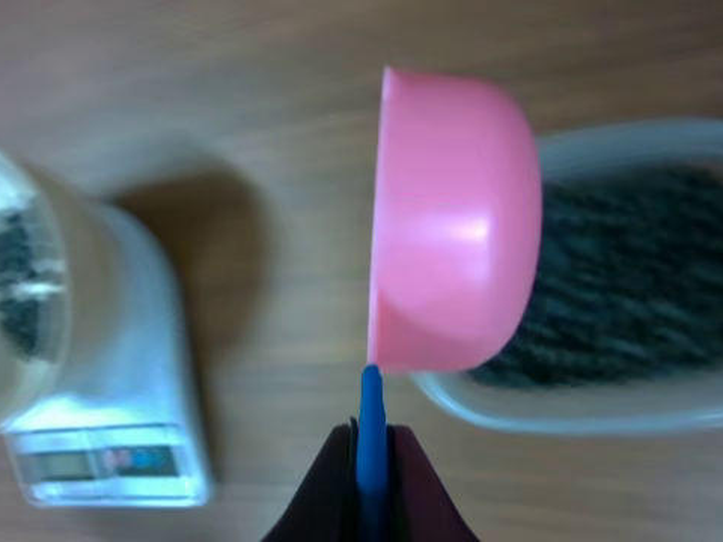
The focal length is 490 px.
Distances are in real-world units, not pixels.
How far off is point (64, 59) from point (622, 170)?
1.267ft

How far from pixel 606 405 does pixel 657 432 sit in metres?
0.079

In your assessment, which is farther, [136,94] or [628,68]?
[136,94]

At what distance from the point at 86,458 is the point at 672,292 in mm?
385

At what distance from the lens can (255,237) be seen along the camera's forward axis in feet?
1.061

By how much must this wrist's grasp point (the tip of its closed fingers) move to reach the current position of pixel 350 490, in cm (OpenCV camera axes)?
(-0.4, -0.4, -2.5)

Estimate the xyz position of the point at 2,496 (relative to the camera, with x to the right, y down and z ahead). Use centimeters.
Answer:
(-30.1, 18.9, 41.3)

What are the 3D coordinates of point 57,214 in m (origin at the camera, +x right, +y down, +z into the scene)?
(-0.155, -0.029, 0.251)

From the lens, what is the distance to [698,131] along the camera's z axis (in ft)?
0.594

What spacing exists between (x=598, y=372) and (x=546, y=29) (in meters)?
0.182

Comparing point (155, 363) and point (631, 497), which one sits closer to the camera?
point (631, 497)

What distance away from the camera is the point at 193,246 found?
1.110 ft

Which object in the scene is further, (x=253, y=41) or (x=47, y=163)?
(x=47, y=163)

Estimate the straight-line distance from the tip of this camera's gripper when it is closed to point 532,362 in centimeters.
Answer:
15.1

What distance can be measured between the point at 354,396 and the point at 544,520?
13.1cm

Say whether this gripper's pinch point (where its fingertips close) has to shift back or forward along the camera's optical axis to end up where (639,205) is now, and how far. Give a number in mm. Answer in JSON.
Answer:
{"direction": "forward", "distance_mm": 118}

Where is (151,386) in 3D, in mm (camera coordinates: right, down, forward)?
(-139, 77, 327)

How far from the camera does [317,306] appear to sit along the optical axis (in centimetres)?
31.3

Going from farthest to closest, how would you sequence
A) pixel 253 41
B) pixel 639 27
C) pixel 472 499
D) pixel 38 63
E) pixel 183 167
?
pixel 38 63 > pixel 183 167 > pixel 253 41 > pixel 472 499 > pixel 639 27

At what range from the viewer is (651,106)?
0.809 ft

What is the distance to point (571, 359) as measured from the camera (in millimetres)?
220

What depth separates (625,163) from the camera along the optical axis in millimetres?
201

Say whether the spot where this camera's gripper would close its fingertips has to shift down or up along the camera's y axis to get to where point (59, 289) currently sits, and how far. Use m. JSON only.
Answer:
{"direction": "up", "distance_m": 0.025}

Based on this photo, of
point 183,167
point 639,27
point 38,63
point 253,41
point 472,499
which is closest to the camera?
point 639,27

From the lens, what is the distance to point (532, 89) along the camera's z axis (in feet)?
0.868

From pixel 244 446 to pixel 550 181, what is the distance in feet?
0.847

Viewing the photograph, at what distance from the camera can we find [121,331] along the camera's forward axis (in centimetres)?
31.0
